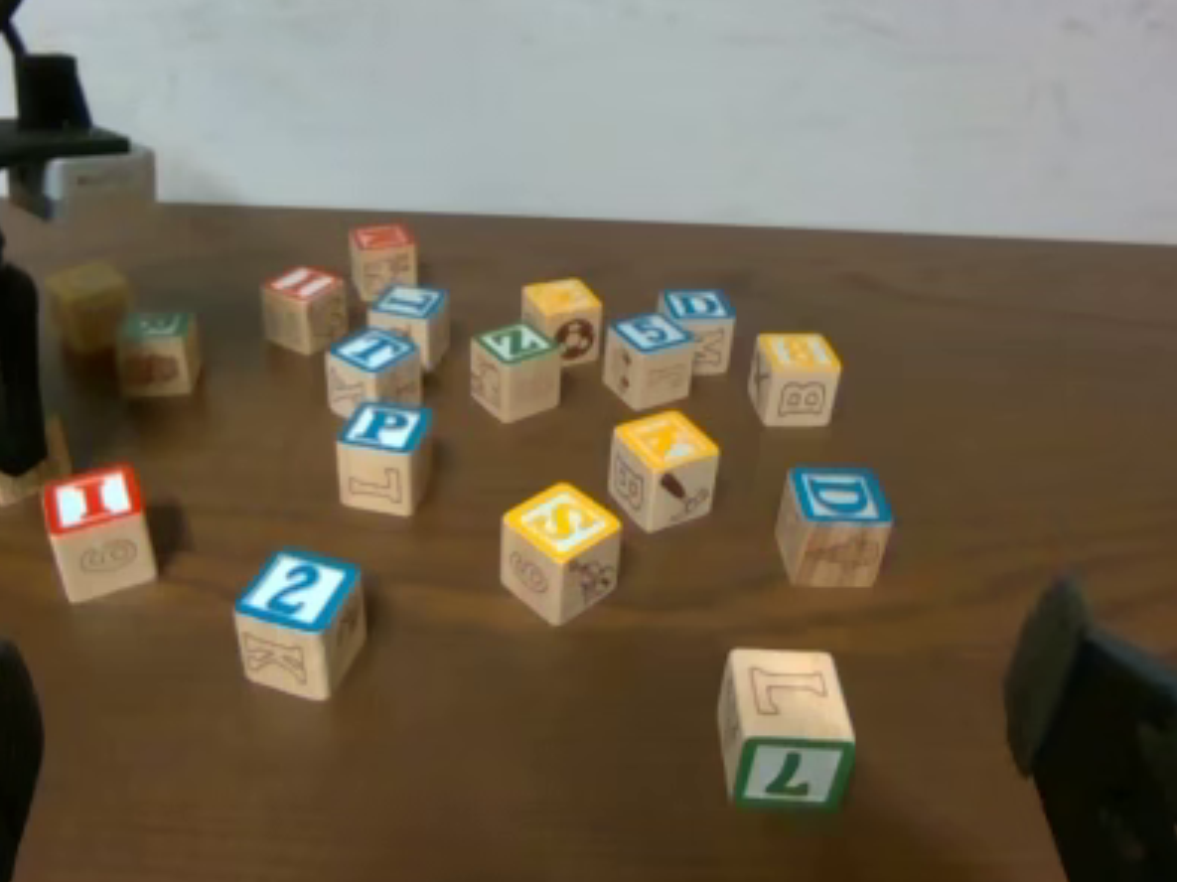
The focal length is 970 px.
Input: After flipping this image so left swaps with right, is the green-lettered cube located at (782, 701) on the right or left?
Output: Left.
Input: Relative to the green-edged block located at (797, 770), is the camera's pointing error a rightward one?
Output: No.
Input: Which direction, right or left from the camera's perspective, does the green-lettered cube located at (782, 701) travel if someone pushes it directly away from the yellow-topped cube located at (558, 531)?
Output: Right.
Input: If the green-edged block located at (797, 770) drifted to the right in the image, would it gain clearance from the yellow-topped cube located at (558, 531)?
Output: Yes.
